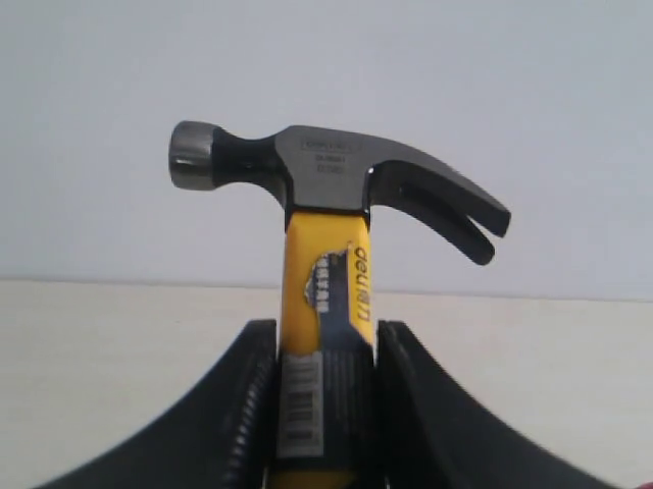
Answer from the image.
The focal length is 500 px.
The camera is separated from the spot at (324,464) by 9 centimetres.
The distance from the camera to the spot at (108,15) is 41 centimetres.
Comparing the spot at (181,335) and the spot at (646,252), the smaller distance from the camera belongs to the spot at (181,335).
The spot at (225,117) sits 47 centimetres from the camera.
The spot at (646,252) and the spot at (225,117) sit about 54 centimetres from each other.
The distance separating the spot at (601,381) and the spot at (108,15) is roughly 62 centimetres.
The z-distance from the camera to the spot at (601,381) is 58 centimetres.
